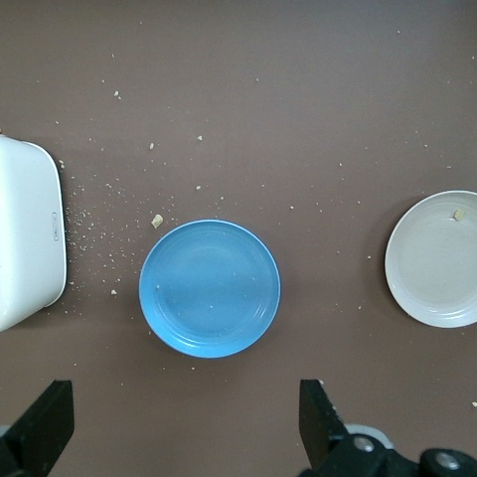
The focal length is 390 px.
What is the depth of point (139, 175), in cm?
54.5
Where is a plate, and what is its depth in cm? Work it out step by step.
Location: (210, 275)
Edge pixels: (139, 288), (279, 288)
Span in the image = 279 - 139 = 140 px
True span ≈ 19.7 cm
Distance = focal length * true span / span in the image = 390 * 19.7 / 140 = 54.9 cm
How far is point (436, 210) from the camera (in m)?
0.548
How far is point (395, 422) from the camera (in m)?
0.589
